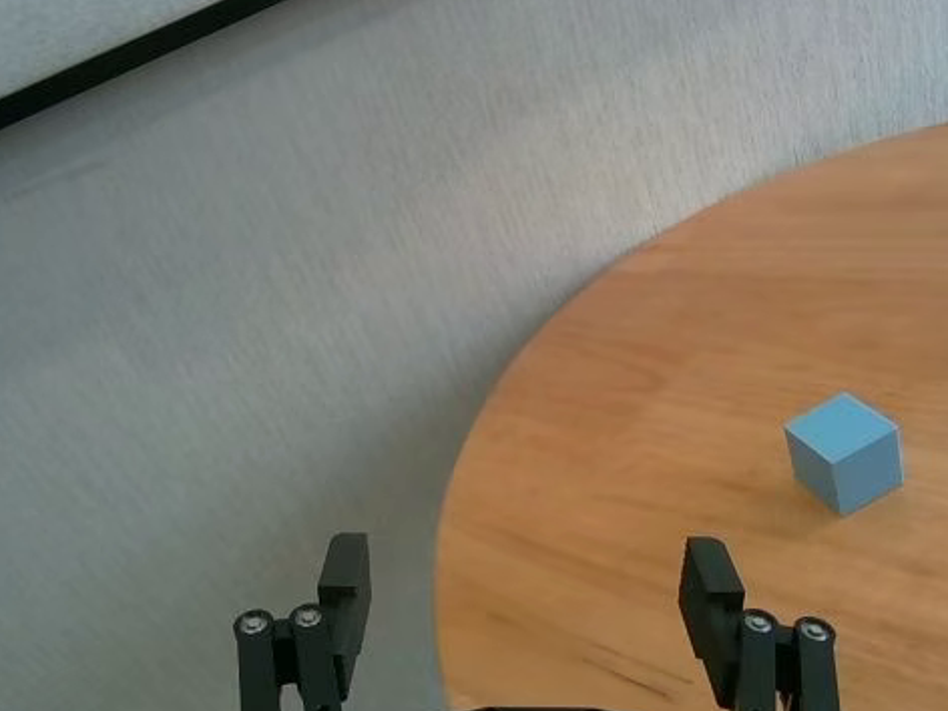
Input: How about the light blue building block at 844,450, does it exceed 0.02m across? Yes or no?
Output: yes
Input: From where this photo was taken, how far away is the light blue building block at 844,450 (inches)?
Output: 11.7in
